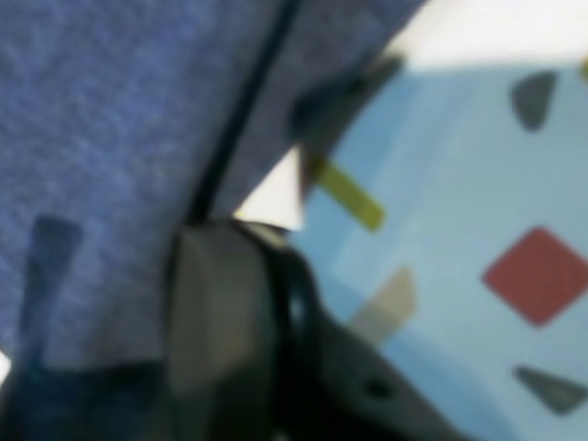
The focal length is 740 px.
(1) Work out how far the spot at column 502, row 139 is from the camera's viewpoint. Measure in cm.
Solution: approximately 10.0 cm
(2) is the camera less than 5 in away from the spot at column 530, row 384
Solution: yes
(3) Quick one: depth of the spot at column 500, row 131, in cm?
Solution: approximately 10.0 cm
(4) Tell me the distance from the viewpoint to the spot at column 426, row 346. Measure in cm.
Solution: approximately 10.6 cm
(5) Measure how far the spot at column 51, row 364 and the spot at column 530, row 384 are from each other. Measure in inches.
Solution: approximately 2.7 in
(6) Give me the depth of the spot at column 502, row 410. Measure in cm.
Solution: approximately 10.3 cm
